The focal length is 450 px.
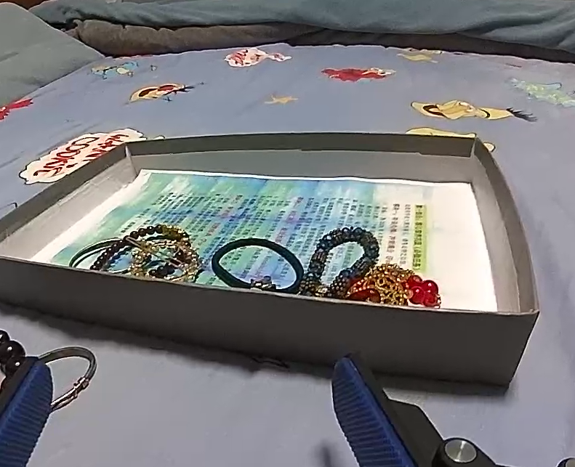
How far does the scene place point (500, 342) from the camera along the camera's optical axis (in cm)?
14.2

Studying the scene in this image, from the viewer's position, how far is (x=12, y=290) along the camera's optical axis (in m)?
0.211

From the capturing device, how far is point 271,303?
0.161 meters

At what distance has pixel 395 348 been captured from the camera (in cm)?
15.6

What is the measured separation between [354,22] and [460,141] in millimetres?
901

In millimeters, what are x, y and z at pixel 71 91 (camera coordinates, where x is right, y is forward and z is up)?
(-412, 774, 288)

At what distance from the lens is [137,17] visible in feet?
3.818

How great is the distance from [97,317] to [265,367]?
0.087 meters

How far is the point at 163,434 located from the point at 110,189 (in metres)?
0.256

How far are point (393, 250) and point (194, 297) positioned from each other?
0.121 m

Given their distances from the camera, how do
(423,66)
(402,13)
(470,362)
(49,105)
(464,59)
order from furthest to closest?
(402,13) > (464,59) > (423,66) > (49,105) > (470,362)

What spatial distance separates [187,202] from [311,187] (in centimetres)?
9.1

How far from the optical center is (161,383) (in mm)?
167

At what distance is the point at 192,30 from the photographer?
1128 mm

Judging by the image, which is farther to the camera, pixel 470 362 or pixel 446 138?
pixel 446 138

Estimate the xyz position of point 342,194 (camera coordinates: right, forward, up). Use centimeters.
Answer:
(3.8, 30.5, 2.7)

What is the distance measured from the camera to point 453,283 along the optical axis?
21.1 cm

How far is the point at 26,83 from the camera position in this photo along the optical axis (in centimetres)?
85.3

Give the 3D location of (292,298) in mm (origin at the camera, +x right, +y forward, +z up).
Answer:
(2, 157, -23)

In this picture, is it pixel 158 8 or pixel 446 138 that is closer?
pixel 446 138

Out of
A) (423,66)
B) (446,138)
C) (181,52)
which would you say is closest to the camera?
(446,138)

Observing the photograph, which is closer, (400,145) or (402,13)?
(400,145)

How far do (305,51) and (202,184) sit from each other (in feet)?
2.472
